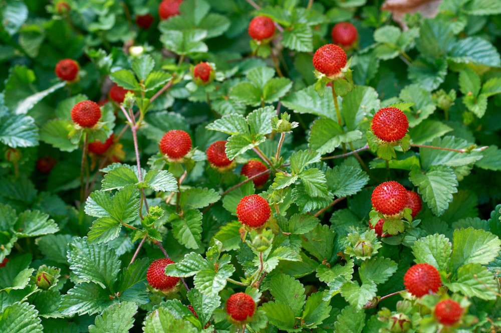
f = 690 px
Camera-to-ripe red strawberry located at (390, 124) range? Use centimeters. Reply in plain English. It's roughly 23.1 centimeters from the lens.
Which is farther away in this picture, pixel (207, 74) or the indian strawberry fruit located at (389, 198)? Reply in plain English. Pixel (207, 74) lies farther out.
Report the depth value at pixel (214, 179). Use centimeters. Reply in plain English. About 26.7 centimeters.
